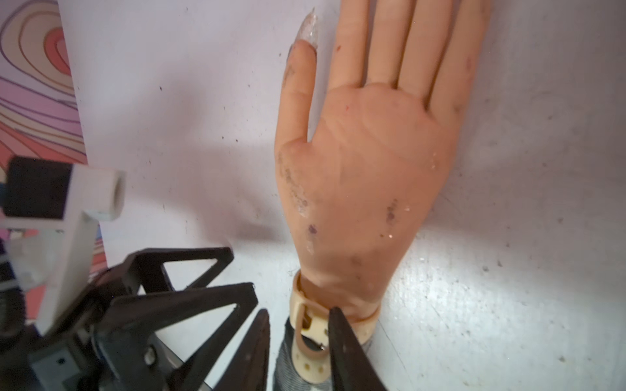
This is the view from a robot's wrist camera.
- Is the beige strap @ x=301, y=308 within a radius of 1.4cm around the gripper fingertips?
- no
